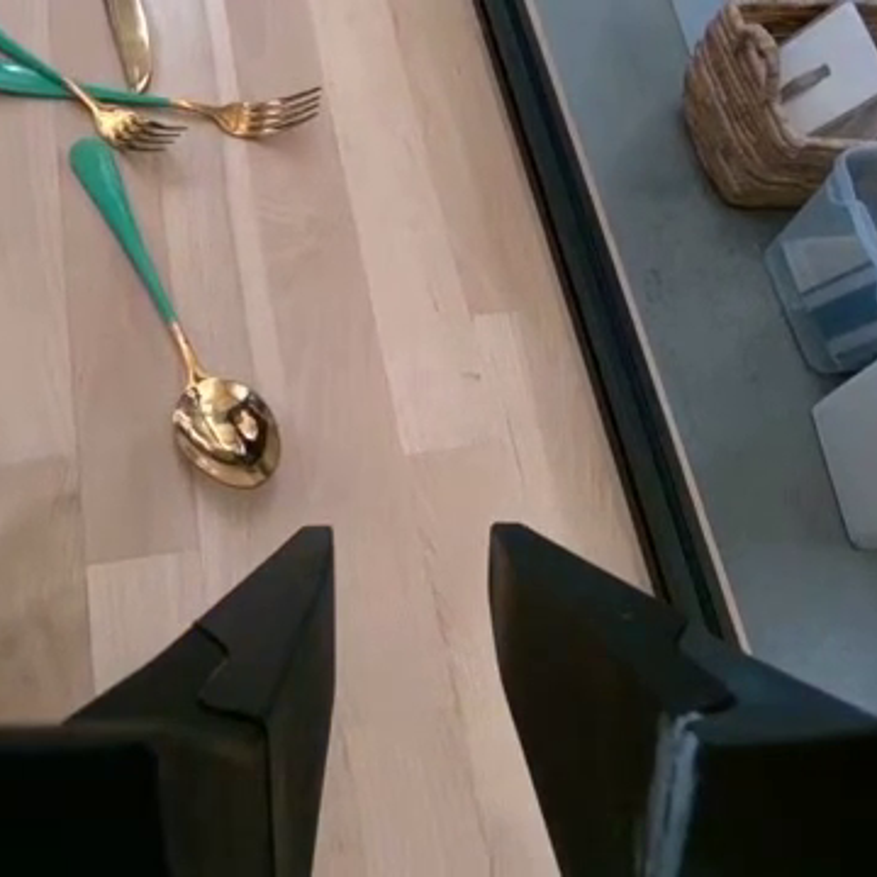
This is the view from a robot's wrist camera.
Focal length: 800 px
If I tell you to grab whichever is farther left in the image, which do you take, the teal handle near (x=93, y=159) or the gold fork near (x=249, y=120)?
the teal handle

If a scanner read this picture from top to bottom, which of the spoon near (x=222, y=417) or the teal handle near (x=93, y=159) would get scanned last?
the spoon

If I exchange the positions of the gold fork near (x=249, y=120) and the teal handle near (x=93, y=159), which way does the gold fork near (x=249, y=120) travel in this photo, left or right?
left

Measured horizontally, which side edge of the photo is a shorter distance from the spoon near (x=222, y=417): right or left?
left

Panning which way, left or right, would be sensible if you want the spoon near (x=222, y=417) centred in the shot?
left

